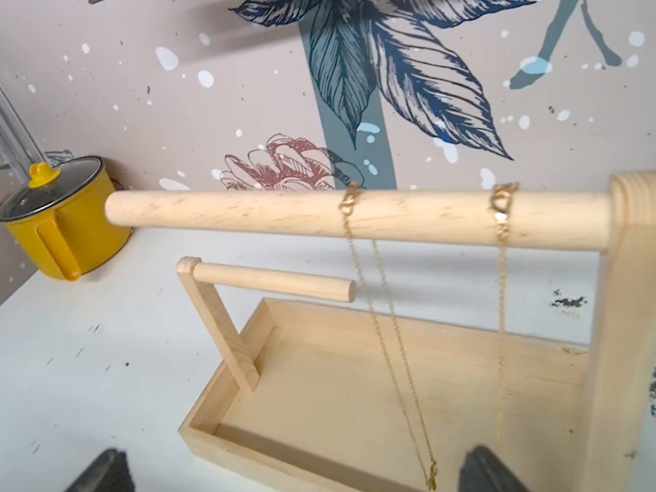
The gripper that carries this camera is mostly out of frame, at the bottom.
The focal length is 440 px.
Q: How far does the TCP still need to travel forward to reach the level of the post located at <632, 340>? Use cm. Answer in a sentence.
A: Projected onto the approach axis, the distance from the fingertips to the post located at <632, 340> comes to 4.7 cm.
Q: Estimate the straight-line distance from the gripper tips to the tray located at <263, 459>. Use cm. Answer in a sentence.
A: The tray located at <263, 459> is located 26.0 cm from the end effector's fingertips.
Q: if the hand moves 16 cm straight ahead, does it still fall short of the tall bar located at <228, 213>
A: no
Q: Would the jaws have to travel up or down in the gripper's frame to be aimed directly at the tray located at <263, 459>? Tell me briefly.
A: Move the gripper down.
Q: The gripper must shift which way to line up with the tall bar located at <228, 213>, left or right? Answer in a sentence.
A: Relative to the end effector, the tall bar located at <228, 213> falls on the left.
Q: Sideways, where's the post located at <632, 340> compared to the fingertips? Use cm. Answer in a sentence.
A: The off-center distance of the post located at <632, 340> from the gripper centerline is 10.7 cm to the right.
